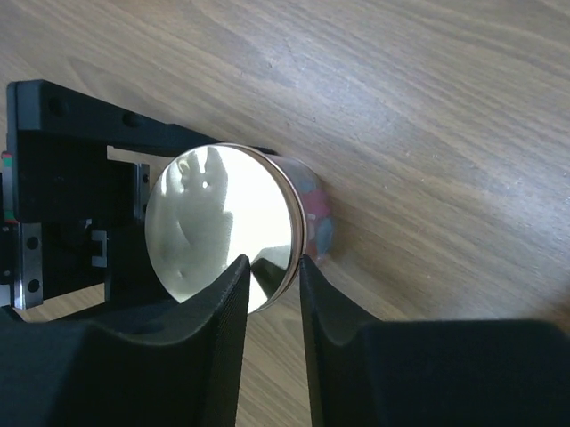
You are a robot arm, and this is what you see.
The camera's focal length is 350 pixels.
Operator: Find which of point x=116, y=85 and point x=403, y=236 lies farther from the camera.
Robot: Point x=116, y=85.
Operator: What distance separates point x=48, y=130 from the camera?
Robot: 0.144 m.
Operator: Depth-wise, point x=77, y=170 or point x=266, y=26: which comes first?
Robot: Point x=77, y=170.
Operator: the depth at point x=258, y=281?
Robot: 0.153 m.
